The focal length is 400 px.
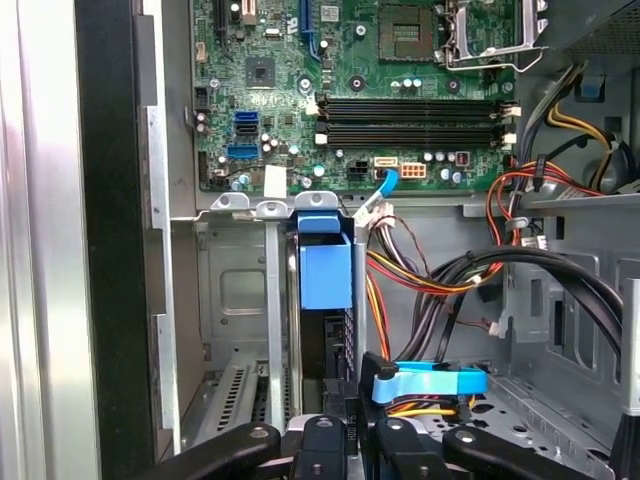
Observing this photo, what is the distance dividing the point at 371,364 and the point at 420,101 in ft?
0.756

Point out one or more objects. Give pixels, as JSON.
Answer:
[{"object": "thin blue cable", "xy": [430, 382]}]

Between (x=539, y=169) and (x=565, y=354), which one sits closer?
(x=539, y=169)

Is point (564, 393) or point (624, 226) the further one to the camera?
point (564, 393)

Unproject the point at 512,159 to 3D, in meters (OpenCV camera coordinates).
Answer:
(0.151, -0.067, 0.308)

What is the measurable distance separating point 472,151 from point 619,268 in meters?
0.138

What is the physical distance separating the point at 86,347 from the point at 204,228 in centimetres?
13.7

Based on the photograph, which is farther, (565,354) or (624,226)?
(565,354)

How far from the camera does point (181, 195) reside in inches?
10.03

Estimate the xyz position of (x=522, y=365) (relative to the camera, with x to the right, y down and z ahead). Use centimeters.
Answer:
(16.5, 9.8, 31.9)

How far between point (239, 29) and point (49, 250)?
8.96 inches

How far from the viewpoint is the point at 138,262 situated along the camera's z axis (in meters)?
0.143

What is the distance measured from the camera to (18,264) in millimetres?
309

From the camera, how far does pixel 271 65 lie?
300 millimetres

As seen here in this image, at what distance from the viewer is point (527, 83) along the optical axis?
1.073 feet

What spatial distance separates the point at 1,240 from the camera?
0.306 meters

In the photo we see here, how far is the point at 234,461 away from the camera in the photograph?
0.098 m

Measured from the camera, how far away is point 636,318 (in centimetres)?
17.3
